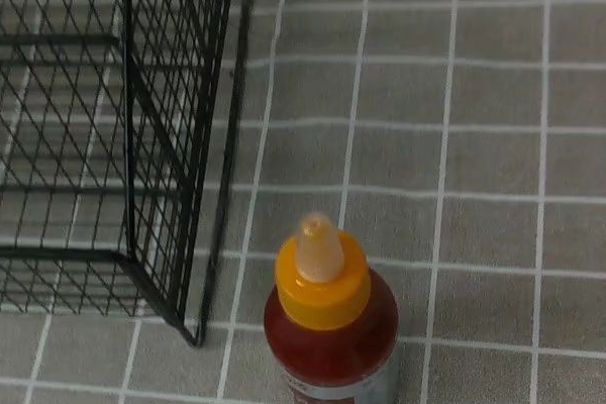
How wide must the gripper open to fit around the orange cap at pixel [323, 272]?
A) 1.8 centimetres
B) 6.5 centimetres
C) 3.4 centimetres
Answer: C
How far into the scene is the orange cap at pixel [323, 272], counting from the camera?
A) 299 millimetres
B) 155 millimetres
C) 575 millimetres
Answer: A
